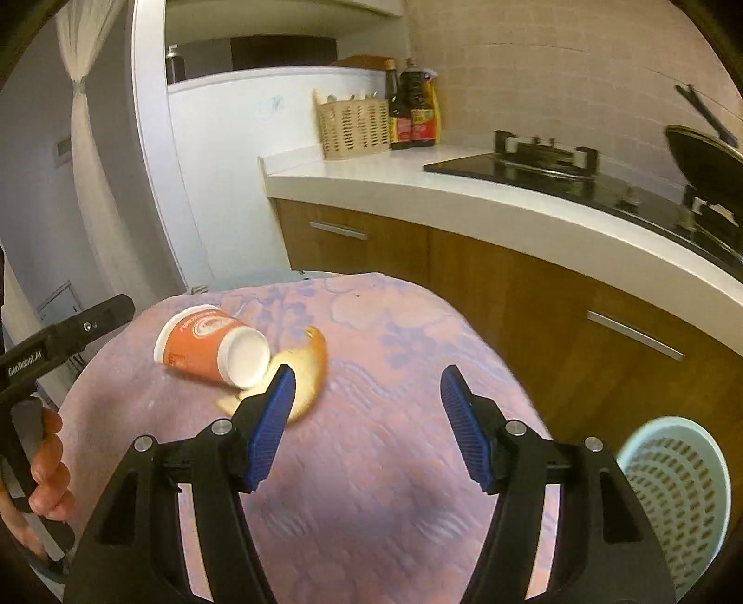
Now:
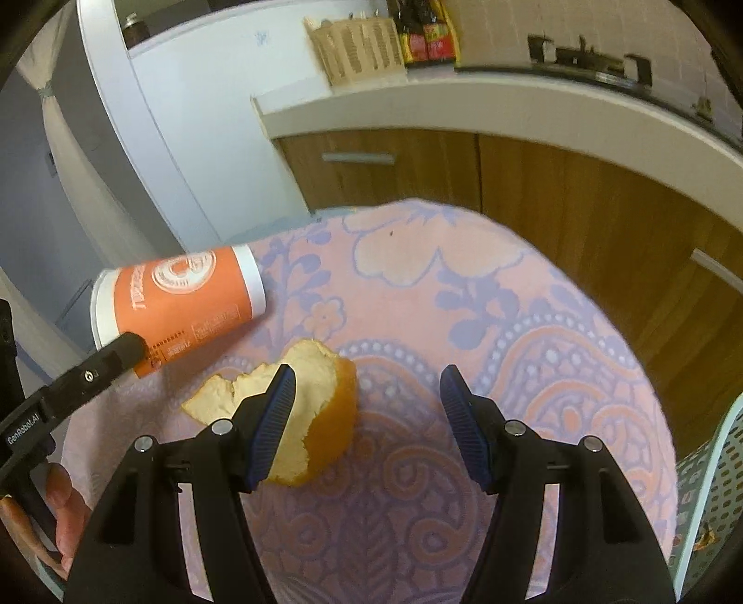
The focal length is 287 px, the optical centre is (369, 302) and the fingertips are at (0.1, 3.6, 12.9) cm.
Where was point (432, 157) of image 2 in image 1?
[395, 237]
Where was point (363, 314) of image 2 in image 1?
[334, 346]
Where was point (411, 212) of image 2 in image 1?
[373, 282]
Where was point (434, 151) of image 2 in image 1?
[397, 234]
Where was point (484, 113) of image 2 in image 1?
[436, 212]
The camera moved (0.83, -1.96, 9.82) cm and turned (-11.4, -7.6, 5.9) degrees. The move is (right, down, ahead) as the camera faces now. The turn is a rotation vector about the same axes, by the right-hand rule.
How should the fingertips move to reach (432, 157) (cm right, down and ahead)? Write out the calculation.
Match in image 1: (395, 237)
Lens distortion: too large to triangulate
Estimated depth: about 28.2 cm
Right of the camera: about 6.9 cm
Down from the camera: about -15.9 cm
From the fingertips = (right, down, depth) - fingertips = (6.9, -15.9, 28.2) - (0.1, 3.6, 12.9) = (6.8, -19.5, 15.3) cm
If I closed now, would that point be between the fingertips? no
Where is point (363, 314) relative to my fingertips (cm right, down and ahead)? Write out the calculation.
Match in image 1: (334, 346)
Lens distortion: small
Without the rotation = (334, 346) rotated by (11.4, 7.6, -5.9) degrees = (374, 290)
Disparity in y = 290 - 314 = -24 px
Pixels from centre = 290 - 302 = -12 px
Depth = (focal length * move down - pixels from centre * move ahead) / disparity = (287 * (-1.96) - (-12) * 9.82) / (-24) = (-562.52 - (-117.84)) / (-24) = -444.68 / (-24) = 18.5 cm
Right of the camera = (x - centre x) * depth / focal length = (363 - 369) * 18.5 / 287 = -0.4 cm
Down from the camera = (y - centre y) * depth / focal length = (314 - 302) * 18.5 / 287 = 0.8 cm
From the fingertips = (right, down, depth) - fingertips = (-0.4, 0.8, 18.5) - (0.1, 3.6, 12.9) = (-0.5, -2.8, 5.6) cm
If I closed now, would that point be between the fingertips? no
